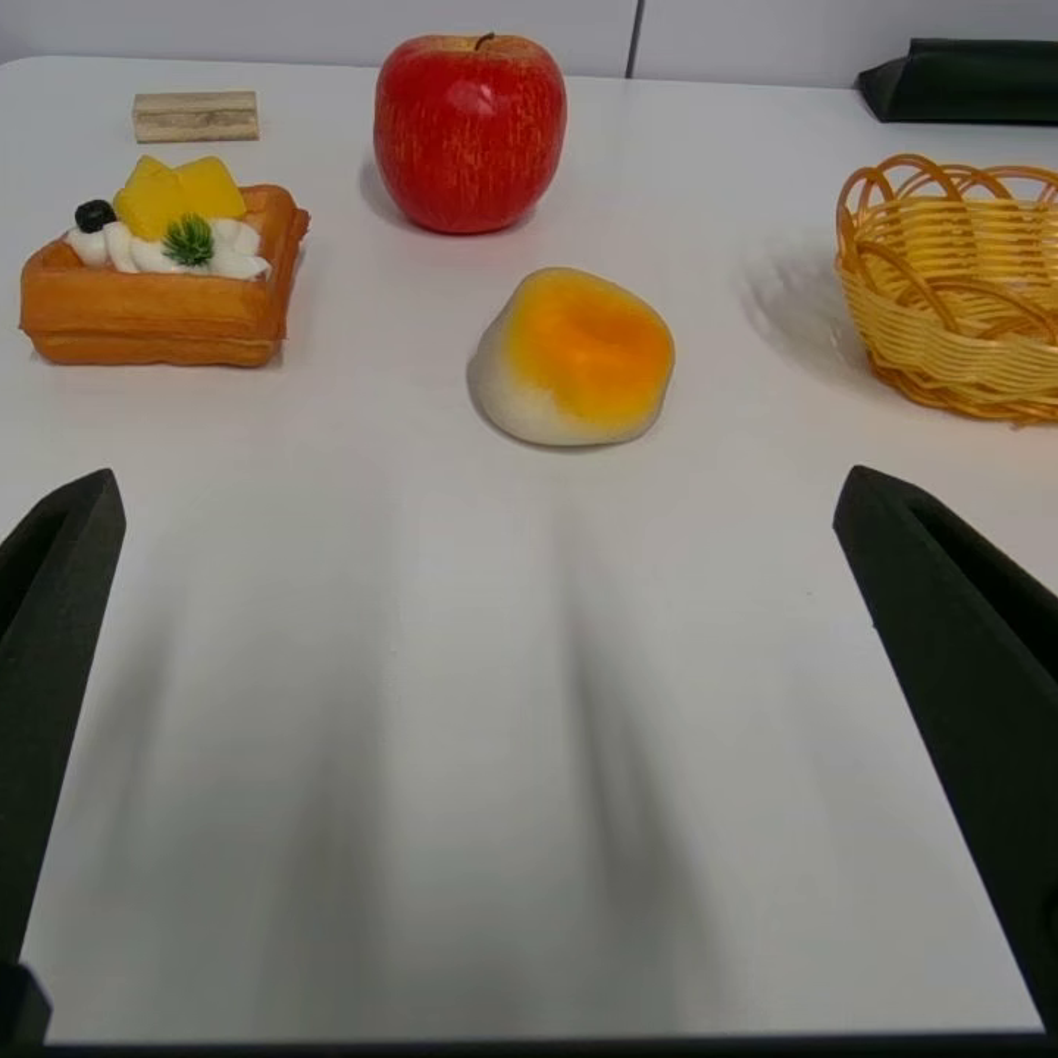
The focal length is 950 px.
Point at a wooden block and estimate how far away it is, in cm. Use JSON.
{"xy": [175, 115], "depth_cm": 46.4}
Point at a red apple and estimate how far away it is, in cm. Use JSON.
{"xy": [469, 90], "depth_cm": 35.1}
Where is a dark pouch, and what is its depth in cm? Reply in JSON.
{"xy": [985, 83], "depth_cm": 51.9}
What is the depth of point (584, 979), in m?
0.17
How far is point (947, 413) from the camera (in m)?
0.31
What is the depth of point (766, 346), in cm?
34.2
